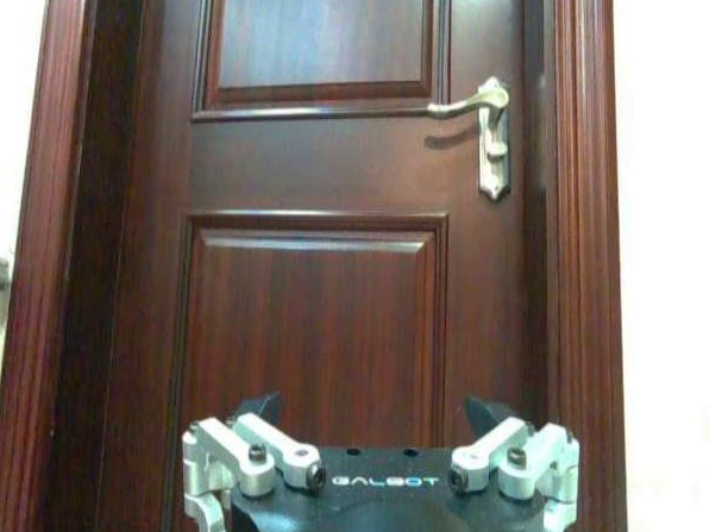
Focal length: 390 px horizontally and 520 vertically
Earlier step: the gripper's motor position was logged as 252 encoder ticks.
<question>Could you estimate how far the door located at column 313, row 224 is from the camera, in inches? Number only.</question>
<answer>24.8</answer>
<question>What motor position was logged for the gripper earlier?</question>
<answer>252 encoder ticks</answer>
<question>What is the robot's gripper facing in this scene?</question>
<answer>A closed brown door</answer>
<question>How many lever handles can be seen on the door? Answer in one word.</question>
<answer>One</answer>
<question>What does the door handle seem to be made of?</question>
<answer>The door handle seems to be made of silver-coloured metal.</answer>
